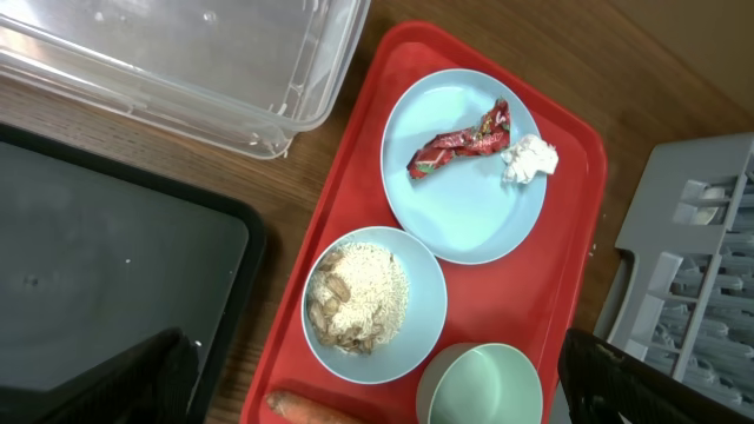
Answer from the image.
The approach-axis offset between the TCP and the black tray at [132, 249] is 16.1 cm.
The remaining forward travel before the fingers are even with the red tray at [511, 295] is 24.8 cm.
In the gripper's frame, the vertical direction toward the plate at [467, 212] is down.
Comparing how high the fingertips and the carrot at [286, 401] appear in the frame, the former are higher.
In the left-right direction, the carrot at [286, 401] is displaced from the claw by 6.9 cm to the left.
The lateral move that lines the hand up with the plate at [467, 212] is 8.8 cm to the right.
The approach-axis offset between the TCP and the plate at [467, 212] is 26.7 cm.
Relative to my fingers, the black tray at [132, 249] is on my left.
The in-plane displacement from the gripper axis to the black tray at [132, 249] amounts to 17.5 cm to the left and 7.0 cm down.
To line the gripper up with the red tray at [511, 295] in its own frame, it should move 13.9 cm to the right and 17.8 cm down.
